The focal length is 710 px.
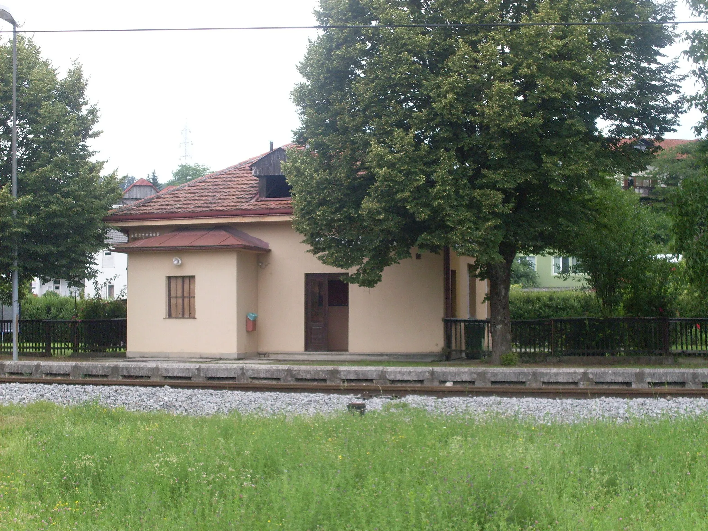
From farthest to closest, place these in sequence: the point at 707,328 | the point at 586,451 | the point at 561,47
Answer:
the point at 707,328 → the point at 561,47 → the point at 586,451

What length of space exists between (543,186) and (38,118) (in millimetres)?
15183

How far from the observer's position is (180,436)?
7906 millimetres

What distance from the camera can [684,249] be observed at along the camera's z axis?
1681 centimetres

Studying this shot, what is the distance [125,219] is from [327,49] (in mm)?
9174

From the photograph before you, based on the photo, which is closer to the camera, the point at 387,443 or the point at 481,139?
the point at 387,443

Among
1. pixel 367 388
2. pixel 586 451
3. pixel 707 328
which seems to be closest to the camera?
pixel 586 451

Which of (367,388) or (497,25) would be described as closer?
(367,388)

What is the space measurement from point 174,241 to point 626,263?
1320 cm

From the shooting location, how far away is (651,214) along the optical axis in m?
22.7

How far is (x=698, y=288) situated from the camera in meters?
17.7

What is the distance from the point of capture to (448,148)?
16391 mm

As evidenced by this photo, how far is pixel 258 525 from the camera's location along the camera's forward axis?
5.39 m

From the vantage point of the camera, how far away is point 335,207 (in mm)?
16969

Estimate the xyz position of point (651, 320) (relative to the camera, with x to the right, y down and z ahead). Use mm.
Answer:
(8143, 1509, 19359)

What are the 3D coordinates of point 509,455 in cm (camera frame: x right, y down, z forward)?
(140, 170, 635)

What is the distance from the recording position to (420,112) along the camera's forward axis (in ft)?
52.3

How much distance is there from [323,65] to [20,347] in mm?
14603

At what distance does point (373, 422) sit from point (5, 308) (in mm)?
32667

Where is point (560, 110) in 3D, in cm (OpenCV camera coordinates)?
(471, -352, 1609)

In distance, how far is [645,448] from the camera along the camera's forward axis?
23.0 feet

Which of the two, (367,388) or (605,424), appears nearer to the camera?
(605,424)

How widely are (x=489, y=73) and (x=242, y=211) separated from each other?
8.97 meters
